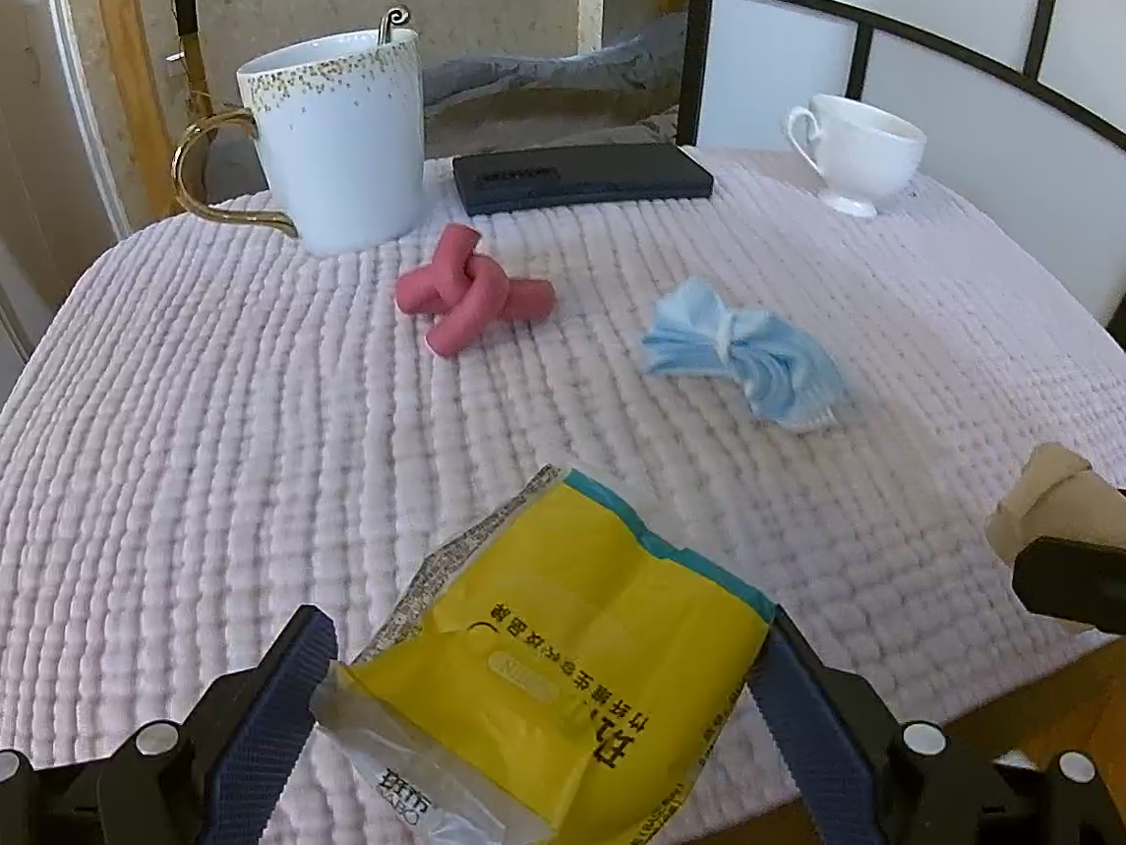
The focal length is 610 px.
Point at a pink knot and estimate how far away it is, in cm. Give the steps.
Pixel: (474, 293)
Opposite edges: (428, 346), (502, 266)
Span in the image = sqrt((502 - 428)^2 + (346 - 266)^2) = 109 px
True span: about 4.3 cm
Distance = focal length * true span / span in the image = 610 * 4.3 / 109 = 24.1 cm
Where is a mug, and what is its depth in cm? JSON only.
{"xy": [336, 138], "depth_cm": 23.8}
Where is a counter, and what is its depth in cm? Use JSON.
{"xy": [169, 452], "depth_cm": 21.3}
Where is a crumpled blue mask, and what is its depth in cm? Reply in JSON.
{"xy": [744, 359], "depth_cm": 20.1}
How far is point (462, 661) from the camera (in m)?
0.097
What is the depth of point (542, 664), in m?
0.097
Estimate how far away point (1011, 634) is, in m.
0.157
